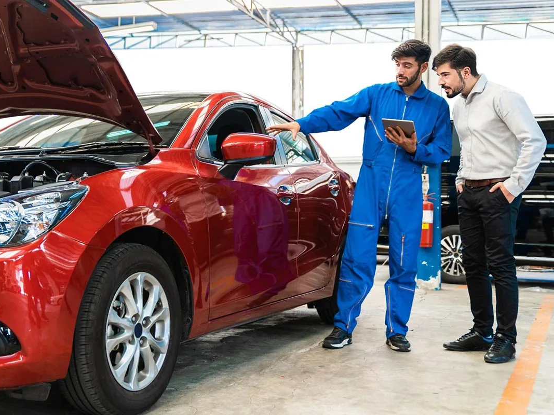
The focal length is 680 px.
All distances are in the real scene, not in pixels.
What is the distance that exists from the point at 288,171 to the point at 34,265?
6.34ft

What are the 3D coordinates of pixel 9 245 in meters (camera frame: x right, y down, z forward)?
(-0.88, 0.12, 2.23)

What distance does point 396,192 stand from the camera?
4.00 metres

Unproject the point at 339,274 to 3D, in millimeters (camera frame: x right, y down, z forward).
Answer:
(412, 441, 4519)

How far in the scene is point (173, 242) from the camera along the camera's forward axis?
2836 mm

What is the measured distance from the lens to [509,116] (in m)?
3.74

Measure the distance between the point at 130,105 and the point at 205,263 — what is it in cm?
75

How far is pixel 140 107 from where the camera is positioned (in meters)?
2.82

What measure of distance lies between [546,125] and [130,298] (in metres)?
5.34

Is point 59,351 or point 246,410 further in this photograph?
point 246,410

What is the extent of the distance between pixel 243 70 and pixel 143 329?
634 inches

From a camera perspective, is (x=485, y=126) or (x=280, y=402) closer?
(x=280, y=402)

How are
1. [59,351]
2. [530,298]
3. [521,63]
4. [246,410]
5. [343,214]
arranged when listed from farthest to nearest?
[521,63]
[530,298]
[343,214]
[246,410]
[59,351]

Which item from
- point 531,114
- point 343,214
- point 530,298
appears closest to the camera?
point 531,114

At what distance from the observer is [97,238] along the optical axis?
2395mm

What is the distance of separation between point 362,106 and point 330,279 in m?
1.11

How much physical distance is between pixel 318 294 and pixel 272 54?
14516mm

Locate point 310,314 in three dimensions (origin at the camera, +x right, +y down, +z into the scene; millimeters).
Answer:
(260, 822, 5264)

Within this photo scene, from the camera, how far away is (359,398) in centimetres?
304

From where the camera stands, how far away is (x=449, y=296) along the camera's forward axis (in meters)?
6.39

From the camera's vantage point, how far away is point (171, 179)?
2852mm

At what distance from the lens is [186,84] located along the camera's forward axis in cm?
1837

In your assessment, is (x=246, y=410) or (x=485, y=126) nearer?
(x=246, y=410)
